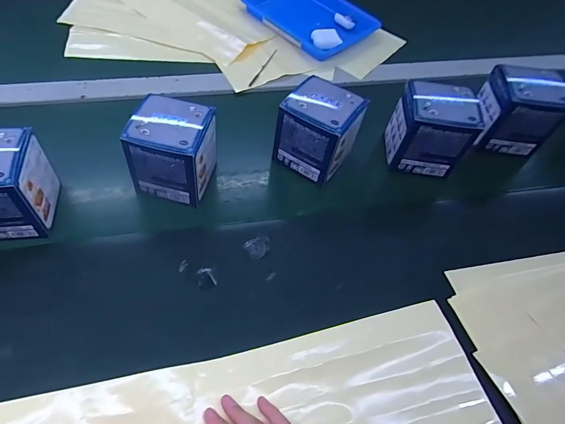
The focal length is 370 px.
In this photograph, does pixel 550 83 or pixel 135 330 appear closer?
pixel 135 330

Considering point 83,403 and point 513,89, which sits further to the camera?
point 513,89

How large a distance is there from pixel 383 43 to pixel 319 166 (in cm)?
34.8

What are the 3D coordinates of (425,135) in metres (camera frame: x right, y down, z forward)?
(0.171, -0.093, 0.464)

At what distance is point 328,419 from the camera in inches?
12.76

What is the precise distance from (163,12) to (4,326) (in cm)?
58.0

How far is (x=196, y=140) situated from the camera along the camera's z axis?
14.90 inches

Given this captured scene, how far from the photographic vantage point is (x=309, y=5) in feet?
2.32

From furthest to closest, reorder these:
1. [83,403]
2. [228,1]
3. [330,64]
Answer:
[228,1], [330,64], [83,403]

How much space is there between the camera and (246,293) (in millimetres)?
387

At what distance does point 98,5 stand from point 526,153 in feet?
2.43

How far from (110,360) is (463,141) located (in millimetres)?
453

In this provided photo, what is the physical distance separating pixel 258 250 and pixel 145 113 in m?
0.19

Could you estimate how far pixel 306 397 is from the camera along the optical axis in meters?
0.33

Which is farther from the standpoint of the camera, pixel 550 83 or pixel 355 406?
pixel 550 83

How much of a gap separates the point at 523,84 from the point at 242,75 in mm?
384

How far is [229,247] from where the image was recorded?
0.41m

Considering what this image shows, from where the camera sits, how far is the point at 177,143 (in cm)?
37.8

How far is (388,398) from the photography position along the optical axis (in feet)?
1.10

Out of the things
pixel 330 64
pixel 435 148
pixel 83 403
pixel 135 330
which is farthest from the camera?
pixel 330 64

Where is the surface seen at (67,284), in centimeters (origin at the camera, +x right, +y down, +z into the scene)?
(-22.5, 7.5, 37.1)

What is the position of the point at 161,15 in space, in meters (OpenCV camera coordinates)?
(-0.220, -0.358, 0.660)

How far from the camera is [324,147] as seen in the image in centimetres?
43.8
